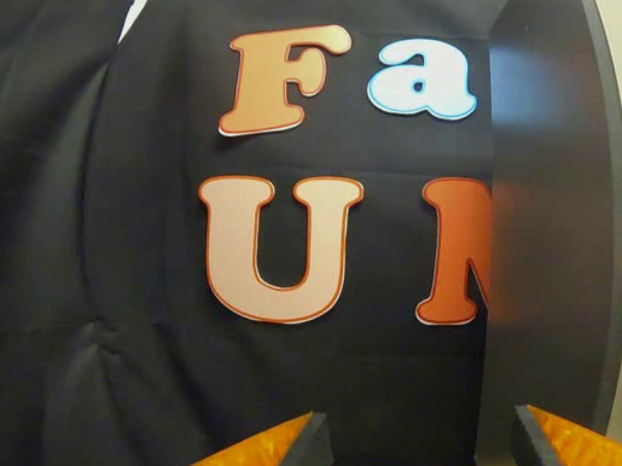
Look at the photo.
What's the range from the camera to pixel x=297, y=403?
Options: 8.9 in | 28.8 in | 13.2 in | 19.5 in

28.8 in

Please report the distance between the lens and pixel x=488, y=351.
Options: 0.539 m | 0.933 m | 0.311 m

0.539 m

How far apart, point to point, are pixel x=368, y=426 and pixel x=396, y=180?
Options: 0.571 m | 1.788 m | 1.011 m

0.571 m

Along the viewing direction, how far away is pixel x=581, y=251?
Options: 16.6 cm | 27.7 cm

27.7 cm

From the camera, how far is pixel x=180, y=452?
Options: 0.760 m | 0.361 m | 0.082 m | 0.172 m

0.760 m

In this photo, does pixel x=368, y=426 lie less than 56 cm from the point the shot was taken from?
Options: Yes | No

No

